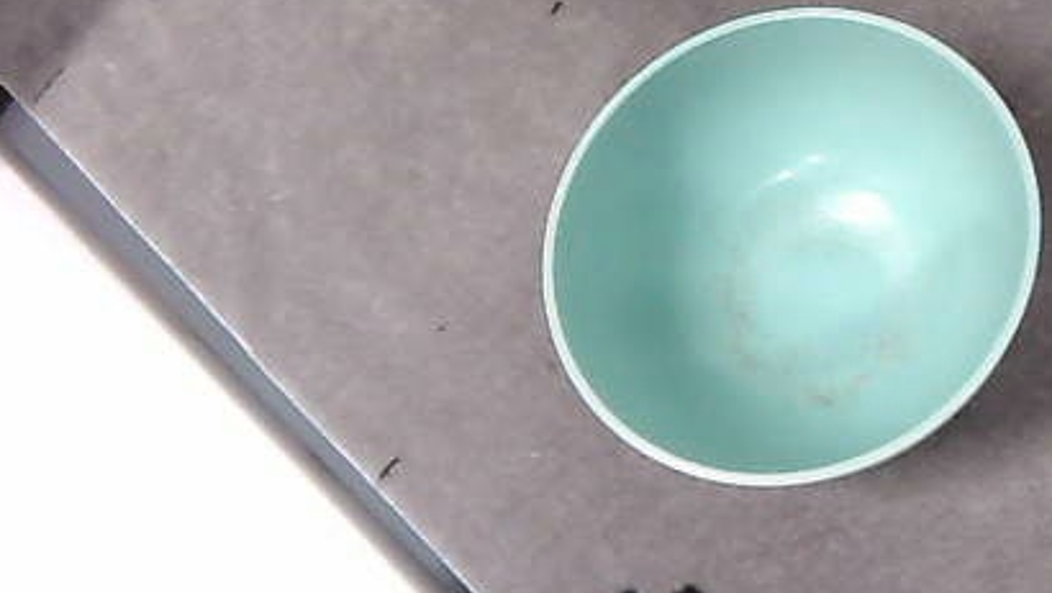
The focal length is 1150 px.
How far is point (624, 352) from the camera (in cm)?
31.0
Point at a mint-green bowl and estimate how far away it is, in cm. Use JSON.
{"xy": [791, 245], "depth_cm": 33.0}
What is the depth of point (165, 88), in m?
0.426
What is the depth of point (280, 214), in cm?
39.4
